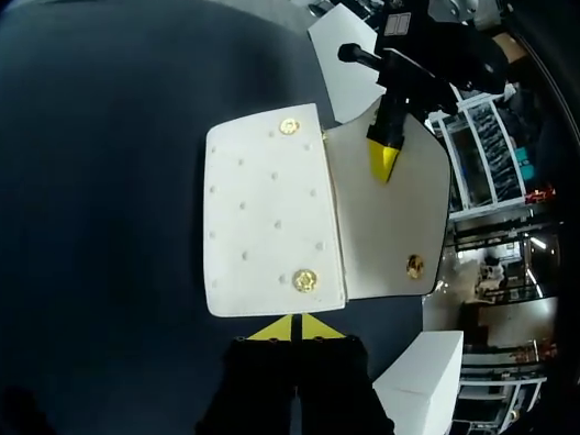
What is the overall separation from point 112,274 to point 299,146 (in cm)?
22.4

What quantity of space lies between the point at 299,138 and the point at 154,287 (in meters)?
0.21

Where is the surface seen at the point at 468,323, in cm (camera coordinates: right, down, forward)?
(326.6, 190.6, 298.2)

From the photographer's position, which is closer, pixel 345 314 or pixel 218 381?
pixel 218 381

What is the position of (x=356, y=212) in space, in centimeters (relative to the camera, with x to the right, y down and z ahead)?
(6.7, -0.5, 22.8)

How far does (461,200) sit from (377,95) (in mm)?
2307

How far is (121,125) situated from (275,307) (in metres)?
0.27

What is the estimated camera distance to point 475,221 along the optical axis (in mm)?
2045

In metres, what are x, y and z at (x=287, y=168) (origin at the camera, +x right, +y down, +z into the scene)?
(-0.003, -0.044, 0.207)

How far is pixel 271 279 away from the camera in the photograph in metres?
0.19

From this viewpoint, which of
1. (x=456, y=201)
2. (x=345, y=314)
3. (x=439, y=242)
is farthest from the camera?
(x=456, y=201)

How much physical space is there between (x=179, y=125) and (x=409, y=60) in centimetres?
26.4

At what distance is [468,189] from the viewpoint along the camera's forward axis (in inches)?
80.24

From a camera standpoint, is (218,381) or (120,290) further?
(218,381)

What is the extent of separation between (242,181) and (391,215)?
0.466 ft

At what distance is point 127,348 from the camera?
166mm

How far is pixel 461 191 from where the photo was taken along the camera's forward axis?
198.3 cm

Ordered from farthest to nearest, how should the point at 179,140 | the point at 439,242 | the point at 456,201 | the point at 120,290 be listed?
the point at 456,201
the point at 179,140
the point at 120,290
the point at 439,242

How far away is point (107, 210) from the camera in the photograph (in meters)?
0.19

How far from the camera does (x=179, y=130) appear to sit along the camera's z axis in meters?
0.26

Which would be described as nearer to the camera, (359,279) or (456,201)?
(359,279)

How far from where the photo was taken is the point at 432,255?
155 millimetres

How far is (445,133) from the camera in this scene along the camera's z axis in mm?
2142
